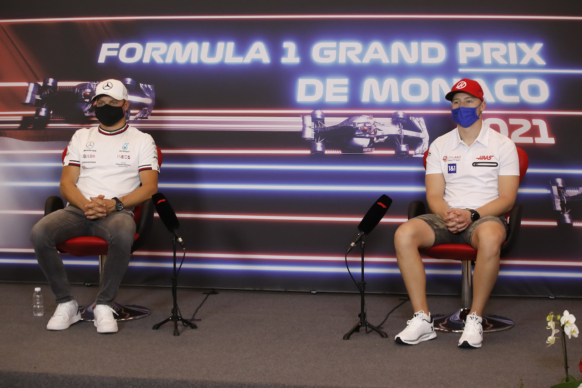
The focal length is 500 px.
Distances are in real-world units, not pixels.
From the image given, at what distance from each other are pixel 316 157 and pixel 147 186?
133cm

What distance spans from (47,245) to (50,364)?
82 centimetres

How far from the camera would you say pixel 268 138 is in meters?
3.87

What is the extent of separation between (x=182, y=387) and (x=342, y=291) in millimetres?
1909

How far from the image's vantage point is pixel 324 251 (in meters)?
3.84

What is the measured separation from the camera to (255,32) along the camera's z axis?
3.90 metres

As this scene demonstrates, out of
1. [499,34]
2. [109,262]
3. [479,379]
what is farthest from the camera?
[499,34]

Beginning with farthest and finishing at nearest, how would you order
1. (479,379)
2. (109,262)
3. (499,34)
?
1. (499,34)
2. (109,262)
3. (479,379)

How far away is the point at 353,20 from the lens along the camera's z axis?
12.5 ft

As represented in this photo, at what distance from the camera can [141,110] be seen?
3.95m

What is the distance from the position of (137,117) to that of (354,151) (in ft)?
5.72

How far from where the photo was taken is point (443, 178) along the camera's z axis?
3.07 meters

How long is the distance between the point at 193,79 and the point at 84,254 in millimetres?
1654

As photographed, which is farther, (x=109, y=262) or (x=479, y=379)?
(x=109, y=262)

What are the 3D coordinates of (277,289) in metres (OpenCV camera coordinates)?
(-0.10, 0.74, 3.88)

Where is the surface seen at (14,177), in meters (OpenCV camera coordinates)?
(-2.27, -0.13, 4.08)

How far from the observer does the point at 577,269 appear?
12.1 ft

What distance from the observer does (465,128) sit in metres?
2.99

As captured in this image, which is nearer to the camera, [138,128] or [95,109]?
[95,109]

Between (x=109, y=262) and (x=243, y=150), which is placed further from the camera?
(x=243, y=150)

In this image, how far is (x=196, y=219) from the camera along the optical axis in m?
3.93

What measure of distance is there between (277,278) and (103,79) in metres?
2.13

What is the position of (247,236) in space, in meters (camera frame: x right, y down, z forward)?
(-0.34, 0.33, 3.90)
